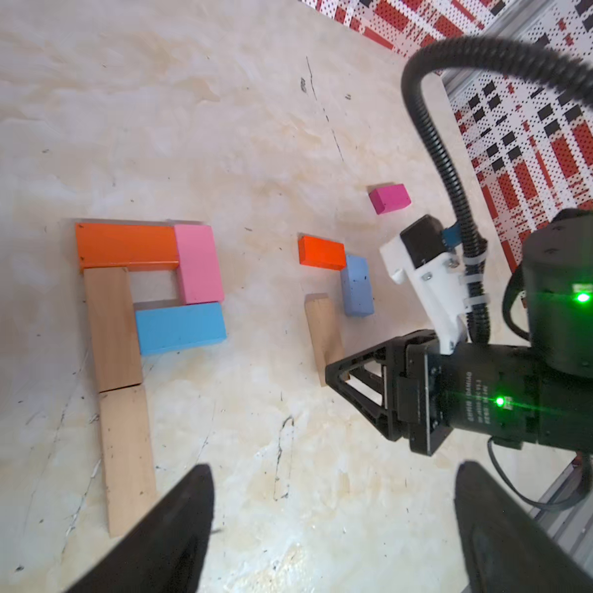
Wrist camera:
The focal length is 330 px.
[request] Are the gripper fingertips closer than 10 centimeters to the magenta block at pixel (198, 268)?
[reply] Nope.
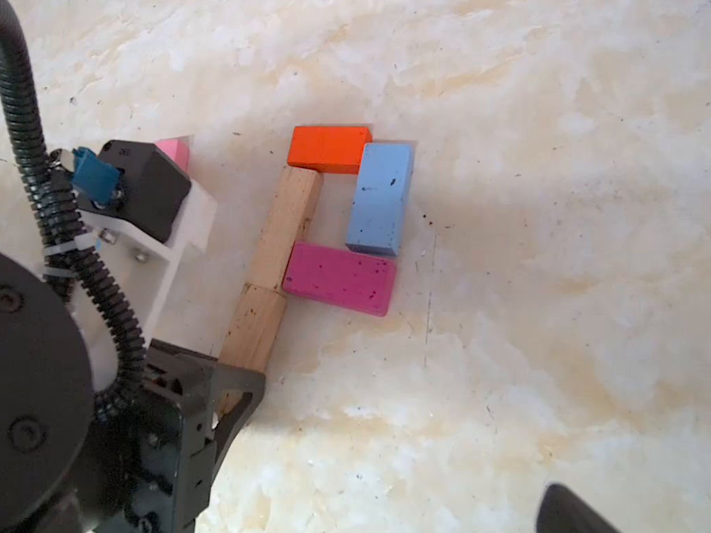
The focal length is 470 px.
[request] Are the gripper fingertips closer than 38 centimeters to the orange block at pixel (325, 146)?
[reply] Yep.
